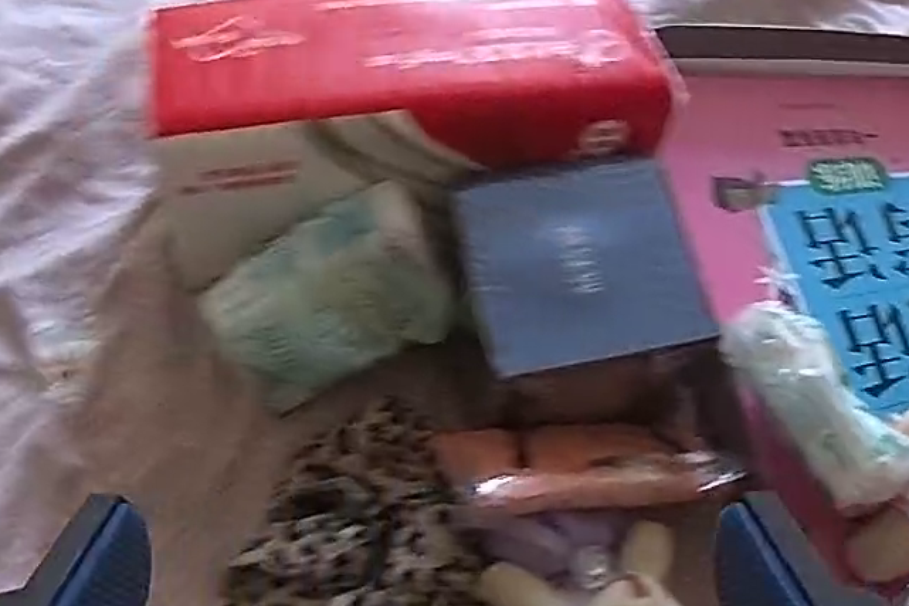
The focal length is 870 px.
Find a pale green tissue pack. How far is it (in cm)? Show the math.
Location: (328, 295)
Edge pixels: (219, 346), (434, 250)
Size in the image = √((434 - 219)² + (346 - 250)²) = 235 px
Actual size ≈ 7.5 cm
Depth = focal length · actual size / size in the image = 870 · 7.5 / 235 = 27.8 cm
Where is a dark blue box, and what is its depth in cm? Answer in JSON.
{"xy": [576, 267], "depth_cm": 27.2}
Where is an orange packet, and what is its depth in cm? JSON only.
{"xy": [576, 466], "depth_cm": 26.2}
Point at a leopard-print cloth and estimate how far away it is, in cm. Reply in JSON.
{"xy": [363, 579], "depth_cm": 25.7}
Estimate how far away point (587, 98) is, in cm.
28.3
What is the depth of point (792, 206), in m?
0.361
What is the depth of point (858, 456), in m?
0.245
